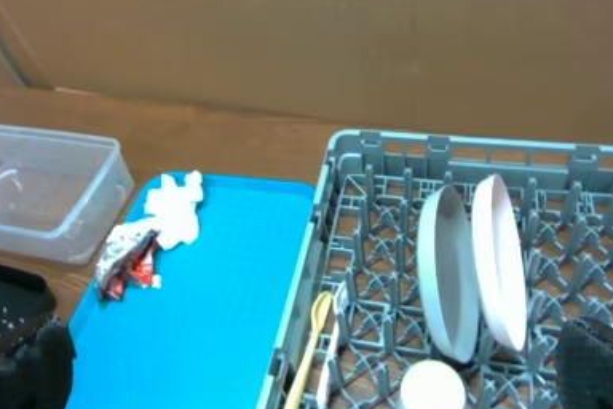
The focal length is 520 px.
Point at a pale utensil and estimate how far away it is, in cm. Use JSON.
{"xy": [323, 301], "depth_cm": 63.7}
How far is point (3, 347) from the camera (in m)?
0.08
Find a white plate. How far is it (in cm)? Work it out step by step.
Location: (442, 218)
Edges: (439, 189), (453, 358)
Span in pixels = √((453 − 439)² + (358 − 189)²) = 170 px
Physical span ≈ 16.5 cm
Depth = focal length × physical span / span in pixels = 520 × 16.5 / 170 = 50.5 cm
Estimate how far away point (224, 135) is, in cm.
92.8
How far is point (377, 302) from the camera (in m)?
0.64
